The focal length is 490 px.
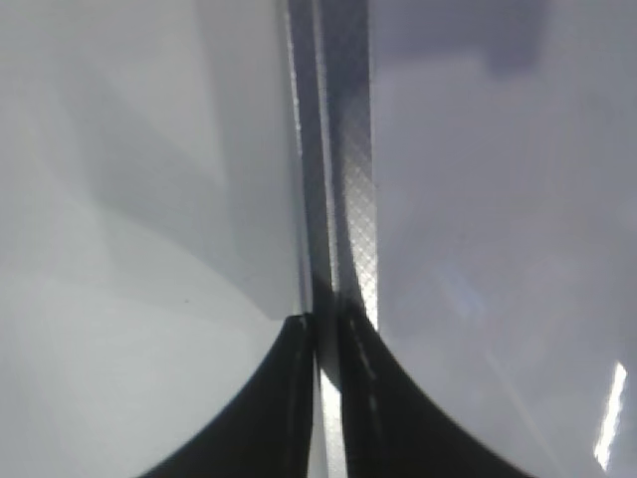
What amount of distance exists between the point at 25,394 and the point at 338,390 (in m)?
0.073

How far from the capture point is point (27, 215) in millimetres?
98

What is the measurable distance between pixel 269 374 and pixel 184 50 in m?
0.061

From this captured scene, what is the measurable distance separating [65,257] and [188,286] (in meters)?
0.025

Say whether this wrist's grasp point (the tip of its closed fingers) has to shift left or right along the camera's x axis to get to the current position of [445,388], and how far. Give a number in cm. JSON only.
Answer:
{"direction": "right", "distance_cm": 3.0}

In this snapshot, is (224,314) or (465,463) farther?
(224,314)

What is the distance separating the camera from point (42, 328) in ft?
0.354

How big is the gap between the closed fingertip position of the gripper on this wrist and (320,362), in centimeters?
0.4

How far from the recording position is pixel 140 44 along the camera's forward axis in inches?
3.48

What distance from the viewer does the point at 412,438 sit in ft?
0.229

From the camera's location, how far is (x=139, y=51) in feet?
0.291

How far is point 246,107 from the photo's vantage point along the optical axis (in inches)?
3.80

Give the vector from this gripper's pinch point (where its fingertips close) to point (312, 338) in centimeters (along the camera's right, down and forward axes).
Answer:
(-0.4, -0.6, -1.2)

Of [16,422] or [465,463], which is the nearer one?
[465,463]

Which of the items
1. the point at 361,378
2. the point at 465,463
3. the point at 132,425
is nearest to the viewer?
the point at 465,463

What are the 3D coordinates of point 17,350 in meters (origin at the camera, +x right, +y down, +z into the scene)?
(-0.067, 0.028, 0.109)

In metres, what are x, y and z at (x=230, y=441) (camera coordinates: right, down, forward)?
(-0.012, 0.030, 0.069)

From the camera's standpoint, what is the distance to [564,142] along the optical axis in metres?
0.106

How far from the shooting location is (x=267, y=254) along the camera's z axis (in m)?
0.110

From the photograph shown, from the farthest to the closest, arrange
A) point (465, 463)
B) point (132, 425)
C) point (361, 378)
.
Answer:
point (132, 425) → point (361, 378) → point (465, 463)

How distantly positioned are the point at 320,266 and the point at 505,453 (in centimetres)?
8.1

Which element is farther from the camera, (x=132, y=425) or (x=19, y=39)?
(x=132, y=425)

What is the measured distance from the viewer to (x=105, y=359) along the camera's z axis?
113 mm

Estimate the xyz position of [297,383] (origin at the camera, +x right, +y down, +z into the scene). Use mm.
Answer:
(-4, 28, 85)

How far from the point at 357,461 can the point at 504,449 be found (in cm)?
7.7

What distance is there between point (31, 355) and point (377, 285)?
8.0cm
